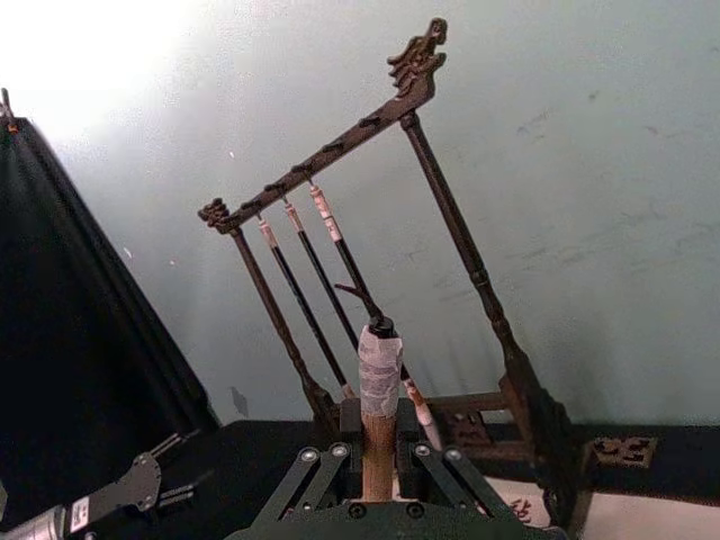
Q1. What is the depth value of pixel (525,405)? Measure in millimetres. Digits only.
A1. 325

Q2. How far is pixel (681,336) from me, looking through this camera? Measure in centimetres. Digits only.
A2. 35.6

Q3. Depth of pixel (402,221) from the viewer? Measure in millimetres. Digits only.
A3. 487

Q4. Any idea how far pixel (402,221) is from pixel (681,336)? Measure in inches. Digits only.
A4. 10.7

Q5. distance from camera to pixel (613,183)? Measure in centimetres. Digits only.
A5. 34.3

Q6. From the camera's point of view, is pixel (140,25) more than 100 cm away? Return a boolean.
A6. false

